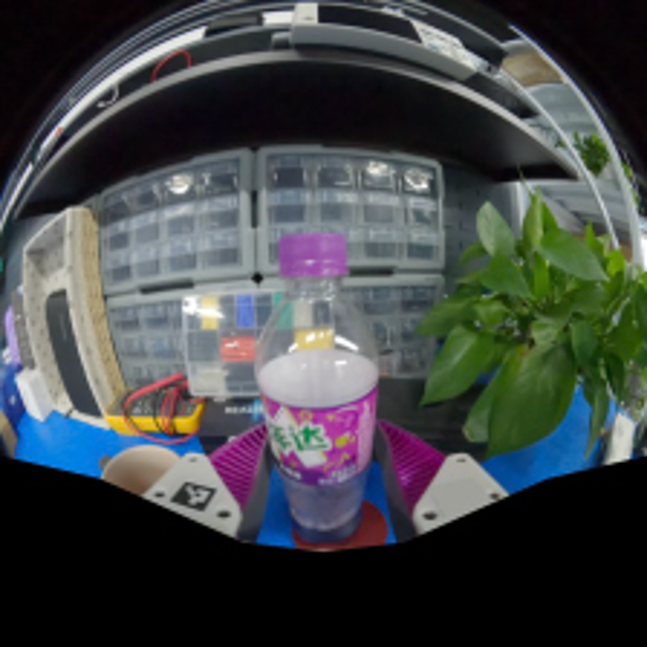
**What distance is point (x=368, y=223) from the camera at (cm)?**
around 32.8 cm

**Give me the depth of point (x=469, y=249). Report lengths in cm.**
around 31.3 cm

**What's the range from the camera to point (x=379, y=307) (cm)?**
around 37.0 cm

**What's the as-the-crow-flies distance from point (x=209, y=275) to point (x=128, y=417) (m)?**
around 0.238 m

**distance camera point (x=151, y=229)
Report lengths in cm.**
around 28.1 cm

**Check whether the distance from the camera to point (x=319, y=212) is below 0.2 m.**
nope

